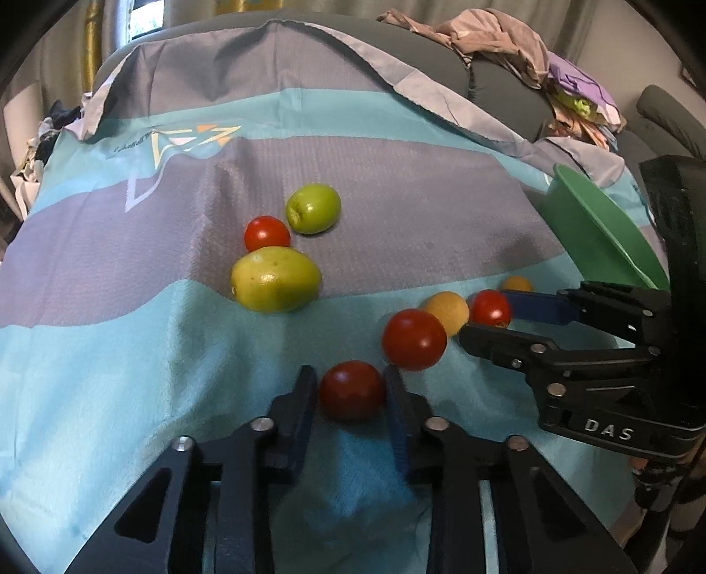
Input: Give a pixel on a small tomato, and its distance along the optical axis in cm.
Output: (267,233), 15 cm
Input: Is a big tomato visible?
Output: yes
